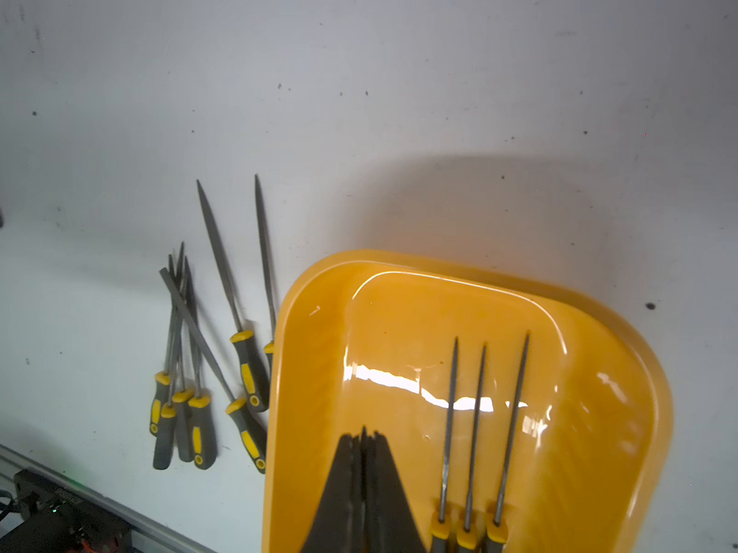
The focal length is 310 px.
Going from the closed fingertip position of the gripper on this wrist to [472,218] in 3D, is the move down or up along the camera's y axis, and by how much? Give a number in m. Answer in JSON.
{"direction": "up", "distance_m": 0.082}

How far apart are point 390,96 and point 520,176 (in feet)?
0.283

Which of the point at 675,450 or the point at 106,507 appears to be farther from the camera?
the point at 106,507

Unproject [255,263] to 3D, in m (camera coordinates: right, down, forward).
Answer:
(-0.086, -0.009, 0.231)

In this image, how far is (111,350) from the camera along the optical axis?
0.298 meters

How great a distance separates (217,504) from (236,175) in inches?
11.17

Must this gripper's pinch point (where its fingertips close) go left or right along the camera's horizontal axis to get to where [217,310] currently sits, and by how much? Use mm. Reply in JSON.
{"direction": "left", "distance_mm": 121}

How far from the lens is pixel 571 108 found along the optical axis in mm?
162

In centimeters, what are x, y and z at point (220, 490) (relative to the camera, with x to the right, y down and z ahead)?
(-13.9, 18.6, 28.5)

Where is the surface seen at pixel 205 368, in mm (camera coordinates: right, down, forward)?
(-143, 75, 265)

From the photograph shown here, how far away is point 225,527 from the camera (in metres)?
0.292

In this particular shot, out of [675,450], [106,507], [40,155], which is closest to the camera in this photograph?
[675,450]

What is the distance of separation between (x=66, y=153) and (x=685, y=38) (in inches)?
17.23

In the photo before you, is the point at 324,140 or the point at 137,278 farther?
the point at 137,278

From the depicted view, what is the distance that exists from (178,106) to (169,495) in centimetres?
34.4

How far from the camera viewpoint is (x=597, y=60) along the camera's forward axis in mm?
156

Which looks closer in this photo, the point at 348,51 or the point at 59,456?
the point at 348,51

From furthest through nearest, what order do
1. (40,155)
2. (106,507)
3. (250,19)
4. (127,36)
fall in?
1. (106,507)
2. (40,155)
3. (127,36)
4. (250,19)

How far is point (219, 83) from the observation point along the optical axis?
21.5cm

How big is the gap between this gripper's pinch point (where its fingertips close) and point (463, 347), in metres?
0.117

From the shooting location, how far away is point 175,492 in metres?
0.305

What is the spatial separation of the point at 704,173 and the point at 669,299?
0.188 ft

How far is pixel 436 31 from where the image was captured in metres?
0.173

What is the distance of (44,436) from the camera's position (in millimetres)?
362

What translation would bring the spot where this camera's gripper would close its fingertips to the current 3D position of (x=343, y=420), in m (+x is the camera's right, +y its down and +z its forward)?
(-0.015, 0.048, 0.131)

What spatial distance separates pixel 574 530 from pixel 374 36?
0.872ft

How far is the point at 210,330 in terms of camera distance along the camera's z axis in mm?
256
